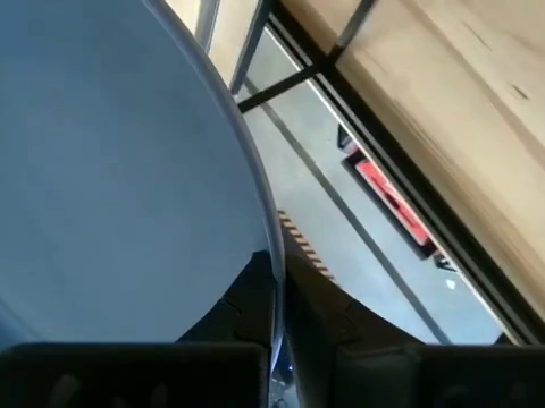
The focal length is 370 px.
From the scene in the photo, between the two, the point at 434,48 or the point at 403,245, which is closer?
the point at 434,48

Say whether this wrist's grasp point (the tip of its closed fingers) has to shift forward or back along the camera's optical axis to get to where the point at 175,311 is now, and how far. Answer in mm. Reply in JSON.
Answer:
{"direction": "forward", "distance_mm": 27}

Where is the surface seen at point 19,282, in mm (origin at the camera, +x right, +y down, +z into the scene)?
(-120, 37, 165)

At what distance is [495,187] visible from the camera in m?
0.31

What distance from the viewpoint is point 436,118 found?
0.32 metres

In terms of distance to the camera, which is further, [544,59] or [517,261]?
[517,261]

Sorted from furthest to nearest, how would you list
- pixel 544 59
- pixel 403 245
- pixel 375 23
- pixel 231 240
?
pixel 403 245 → pixel 375 23 → pixel 544 59 → pixel 231 240

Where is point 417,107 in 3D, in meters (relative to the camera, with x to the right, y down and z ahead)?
(0.124, -0.084, 0.325)

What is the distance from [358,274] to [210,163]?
7.112 feet

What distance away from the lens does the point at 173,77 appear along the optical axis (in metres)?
0.10

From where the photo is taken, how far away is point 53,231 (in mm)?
152

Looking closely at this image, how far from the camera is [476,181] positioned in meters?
0.32

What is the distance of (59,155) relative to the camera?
13.6cm

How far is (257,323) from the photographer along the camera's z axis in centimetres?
6.5

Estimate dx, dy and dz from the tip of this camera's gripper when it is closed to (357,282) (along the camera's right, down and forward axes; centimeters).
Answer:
(49.7, 45.1, 211.4)

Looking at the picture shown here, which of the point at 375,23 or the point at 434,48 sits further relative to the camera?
the point at 375,23

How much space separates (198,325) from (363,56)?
332 millimetres

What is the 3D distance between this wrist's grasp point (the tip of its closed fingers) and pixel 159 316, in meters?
0.06

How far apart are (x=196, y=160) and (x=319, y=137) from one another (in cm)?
176.4

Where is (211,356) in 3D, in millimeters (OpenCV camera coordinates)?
(-6, 15, 35)

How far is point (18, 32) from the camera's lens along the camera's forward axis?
11.5 centimetres

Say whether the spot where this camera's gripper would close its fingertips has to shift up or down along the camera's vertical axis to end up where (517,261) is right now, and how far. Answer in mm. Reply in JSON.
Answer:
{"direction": "down", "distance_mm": 29}

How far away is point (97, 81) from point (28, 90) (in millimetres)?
34

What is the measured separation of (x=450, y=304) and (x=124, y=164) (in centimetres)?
186.1

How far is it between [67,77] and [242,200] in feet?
0.24

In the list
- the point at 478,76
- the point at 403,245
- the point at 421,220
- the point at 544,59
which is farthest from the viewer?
the point at 403,245

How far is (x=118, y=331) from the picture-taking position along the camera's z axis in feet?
0.50
